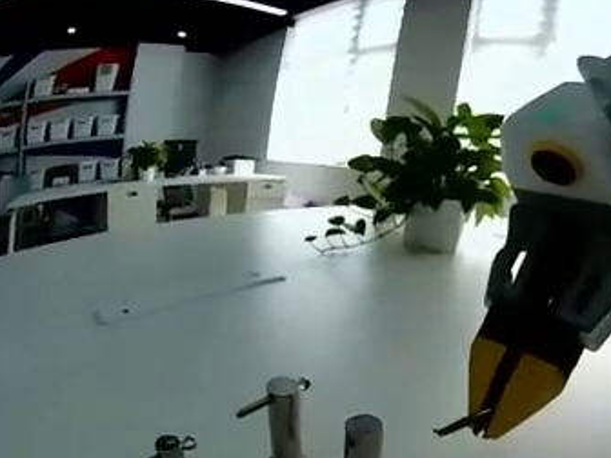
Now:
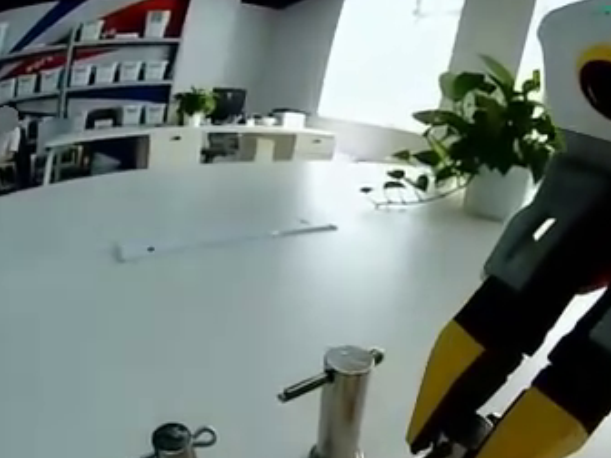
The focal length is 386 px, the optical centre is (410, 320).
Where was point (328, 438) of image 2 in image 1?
[278, 448]
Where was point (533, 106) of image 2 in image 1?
[459, 140]
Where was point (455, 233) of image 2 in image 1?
[399, 268]
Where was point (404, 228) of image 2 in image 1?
[350, 270]
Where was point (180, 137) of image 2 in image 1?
[137, 192]
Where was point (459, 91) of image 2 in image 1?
[388, 134]
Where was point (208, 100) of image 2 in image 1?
[160, 153]
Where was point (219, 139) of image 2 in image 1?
[173, 191]
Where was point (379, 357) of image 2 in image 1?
[306, 382]
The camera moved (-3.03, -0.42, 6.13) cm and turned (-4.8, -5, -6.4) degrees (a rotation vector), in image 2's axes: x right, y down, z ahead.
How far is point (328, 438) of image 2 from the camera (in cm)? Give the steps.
Match in image 1: (278, 448)
Lens distortion: too large to triangulate
Depth ≈ 16.2 cm
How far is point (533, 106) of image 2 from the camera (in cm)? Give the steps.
Match in image 1: (459, 140)
Lens distortion: too large to triangulate
Depth ≈ 68.3 cm
